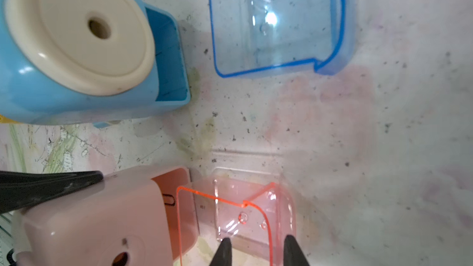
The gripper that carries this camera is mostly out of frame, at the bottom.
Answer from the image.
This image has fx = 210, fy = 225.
[request] How far do I need to slide sideways to line up with the loose blue tray at 276,14? A rough figure will do.
[reply] 0.01 m to the right.
[request] How far do I need to slide sideways to line up with the blue sharpener at 54,41?
[a] 0.07 m to the left [b] 0.07 m to the right
[reply] a
[request] After going 0.08 m forward, am I still short of the loose blue tray at 276,14?
[a] No [b] Yes
[reply] a
